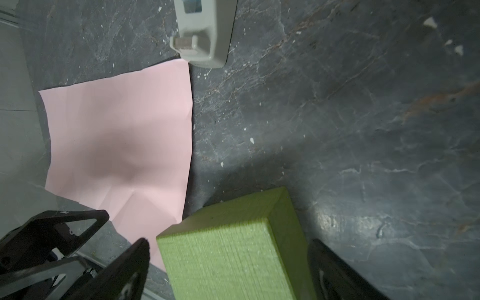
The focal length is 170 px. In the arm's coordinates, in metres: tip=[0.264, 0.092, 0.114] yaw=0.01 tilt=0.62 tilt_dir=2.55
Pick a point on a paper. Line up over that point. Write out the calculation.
Paper: at (120, 120)
Going straight down, the gripper lands at: (248, 220)
Gap right in the image ≈ -0.287 m
Gap up in the image ≈ 0.073 m
Image right, in the arm's axes = (cos(yaw), sin(yaw)) = (cos(0.01), sin(0.01)) = (1.000, 0.010)
Image up, in the arm's axes = (-sin(yaw), cos(yaw)) = (-0.010, 1.000)
Move = gap right × image right + gap up × image up = -0.287 × (1.000, 0.010) + 0.073 × (-0.010, 1.000) = (-0.288, 0.070) m
New position = tip + move = (0.264, 0.092) + (-0.288, 0.070) = (-0.024, 0.162) m
Distance to move = √((-0.288)² + 0.070²) = 0.296 m
Lined up to begin with (within 0.02 m)? 0.296 ≥ 0.02, so no
